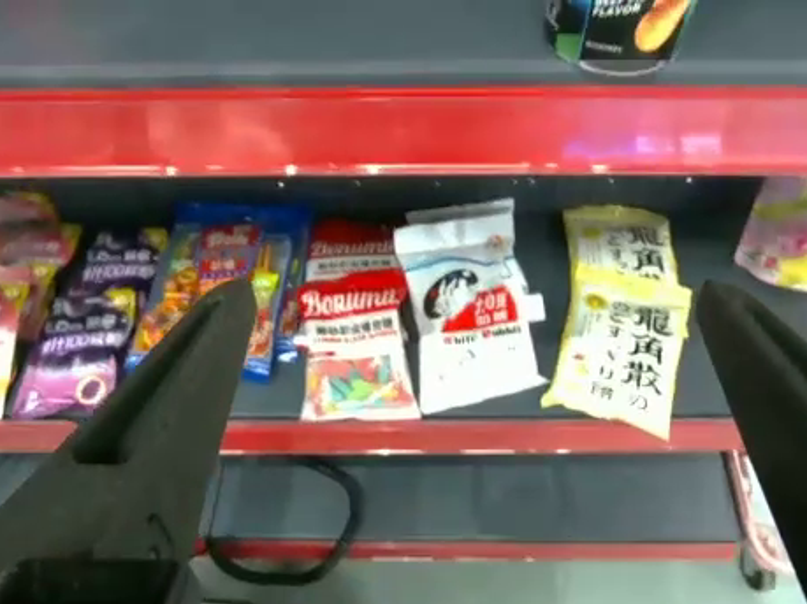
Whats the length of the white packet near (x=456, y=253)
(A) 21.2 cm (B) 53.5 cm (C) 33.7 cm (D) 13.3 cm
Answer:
A
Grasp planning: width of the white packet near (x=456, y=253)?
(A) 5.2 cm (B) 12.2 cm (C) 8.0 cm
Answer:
B
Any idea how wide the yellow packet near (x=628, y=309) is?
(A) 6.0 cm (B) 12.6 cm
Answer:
B
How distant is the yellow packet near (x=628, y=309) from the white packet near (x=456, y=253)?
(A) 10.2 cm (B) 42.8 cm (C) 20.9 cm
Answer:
C
